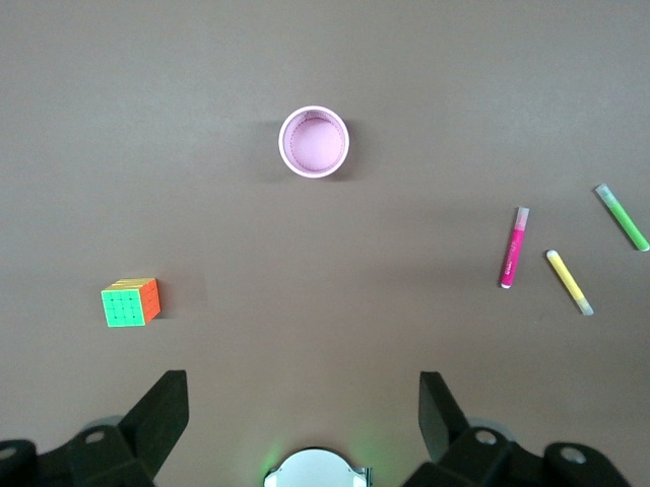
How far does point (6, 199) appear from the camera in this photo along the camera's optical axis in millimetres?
614

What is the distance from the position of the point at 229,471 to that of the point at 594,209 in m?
0.779

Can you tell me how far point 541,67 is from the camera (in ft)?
1.869

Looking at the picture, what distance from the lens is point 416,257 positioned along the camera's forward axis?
2.084ft

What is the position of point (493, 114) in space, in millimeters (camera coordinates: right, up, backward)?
(247, 200, -585)

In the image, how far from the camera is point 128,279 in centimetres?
64.1

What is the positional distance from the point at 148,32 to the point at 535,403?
2.847 feet

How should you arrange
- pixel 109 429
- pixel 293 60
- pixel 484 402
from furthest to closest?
pixel 484 402, pixel 293 60, pixel 109 429

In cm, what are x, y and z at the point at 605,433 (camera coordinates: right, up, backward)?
(50.2, -33.7, -70.6)

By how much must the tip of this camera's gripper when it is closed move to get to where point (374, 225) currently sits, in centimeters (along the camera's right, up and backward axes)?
(8.4, 9.7, -45.9)

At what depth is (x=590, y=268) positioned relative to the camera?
0.639 meters

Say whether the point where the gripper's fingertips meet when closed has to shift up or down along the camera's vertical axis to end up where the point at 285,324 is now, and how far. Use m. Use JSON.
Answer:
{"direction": "down", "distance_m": 0.066}

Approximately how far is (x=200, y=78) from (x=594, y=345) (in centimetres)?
77.2

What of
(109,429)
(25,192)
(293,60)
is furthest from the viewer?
(25,192)

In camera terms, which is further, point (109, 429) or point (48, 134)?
point (48, 134)

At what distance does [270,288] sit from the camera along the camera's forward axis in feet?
2.123

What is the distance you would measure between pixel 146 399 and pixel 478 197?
58.4cm

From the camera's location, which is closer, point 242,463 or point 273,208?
point 273,208

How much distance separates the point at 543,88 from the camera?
577 millimetres

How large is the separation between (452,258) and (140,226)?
502 mm

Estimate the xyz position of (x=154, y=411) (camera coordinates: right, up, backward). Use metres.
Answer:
(-0.054, -0.051, -0.122)

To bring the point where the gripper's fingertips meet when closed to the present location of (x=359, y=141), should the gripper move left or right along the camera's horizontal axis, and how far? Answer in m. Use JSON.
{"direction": "right", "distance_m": 0.057}

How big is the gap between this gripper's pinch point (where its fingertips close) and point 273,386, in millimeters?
559

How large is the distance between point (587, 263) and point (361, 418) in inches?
18.28

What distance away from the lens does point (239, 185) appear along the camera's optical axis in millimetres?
609

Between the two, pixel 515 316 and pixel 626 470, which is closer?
pixel 515 316

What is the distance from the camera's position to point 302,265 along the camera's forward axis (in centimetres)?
63.8
